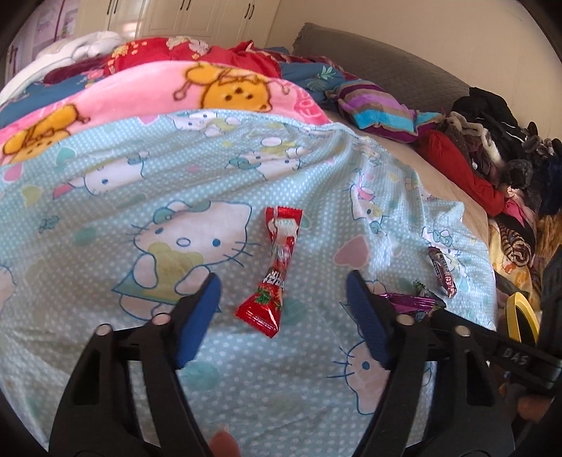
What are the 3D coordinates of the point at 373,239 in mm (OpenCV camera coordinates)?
(96, 16, 209)

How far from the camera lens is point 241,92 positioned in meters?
0.363

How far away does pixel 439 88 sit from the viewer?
3.165 feet

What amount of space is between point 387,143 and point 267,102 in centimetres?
45.6

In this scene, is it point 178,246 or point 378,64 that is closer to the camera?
point 178,246

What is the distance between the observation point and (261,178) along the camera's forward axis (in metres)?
0.239

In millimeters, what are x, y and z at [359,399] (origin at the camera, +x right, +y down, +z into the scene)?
(51, 114, 99)

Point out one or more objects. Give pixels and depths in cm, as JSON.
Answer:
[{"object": "pale blue cartoon-cat bedsheet", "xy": [140, 176], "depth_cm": 19.0}, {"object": "long red crinkly candy wrapper", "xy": [272, 278], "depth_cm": 13.6}]

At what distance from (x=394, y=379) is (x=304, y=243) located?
151mm

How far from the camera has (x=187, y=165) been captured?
22.9cm

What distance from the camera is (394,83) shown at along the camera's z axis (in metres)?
1.180

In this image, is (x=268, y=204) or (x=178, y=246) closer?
(x=178, y=246)

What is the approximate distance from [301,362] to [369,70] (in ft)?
6.075

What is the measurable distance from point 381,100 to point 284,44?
7.318 ft

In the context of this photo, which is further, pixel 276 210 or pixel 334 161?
pixel 334 161

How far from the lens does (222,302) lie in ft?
0.439

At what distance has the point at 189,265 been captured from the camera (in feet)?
0.462

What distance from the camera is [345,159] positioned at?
32.9cm
